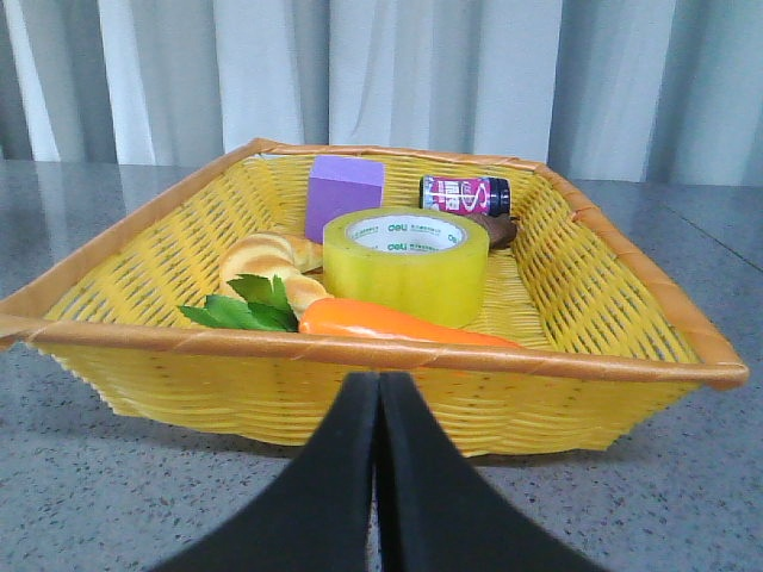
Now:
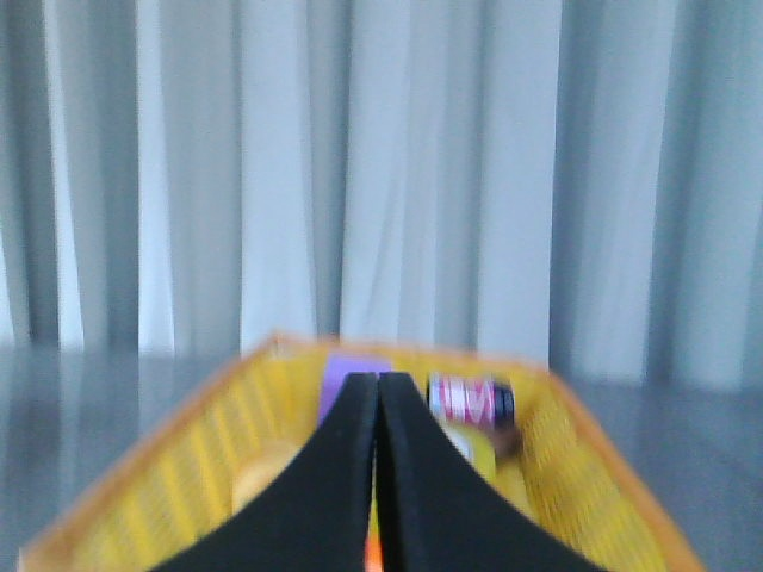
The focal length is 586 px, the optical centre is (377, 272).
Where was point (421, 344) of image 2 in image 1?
[414, 151]
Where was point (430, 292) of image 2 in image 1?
[424, 92]
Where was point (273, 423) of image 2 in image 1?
[261, 222]
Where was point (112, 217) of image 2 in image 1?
[67, 14]
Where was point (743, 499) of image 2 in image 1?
[736, 278]
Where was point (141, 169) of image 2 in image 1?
out of view
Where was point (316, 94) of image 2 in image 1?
out of view
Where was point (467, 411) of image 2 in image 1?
[461, 201]
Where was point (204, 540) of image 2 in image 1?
on the gripper
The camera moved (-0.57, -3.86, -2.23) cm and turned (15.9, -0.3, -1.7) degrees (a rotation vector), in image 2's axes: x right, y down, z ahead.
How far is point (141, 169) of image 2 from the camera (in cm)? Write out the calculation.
Match in image 1: out of view, so can't triangulate
Depth by eye ≈ 74.5 cm
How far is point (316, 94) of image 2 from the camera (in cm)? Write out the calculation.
Match in image 1: out of view, so can't triangulate
Depth by eye ≈ 73.2 cm
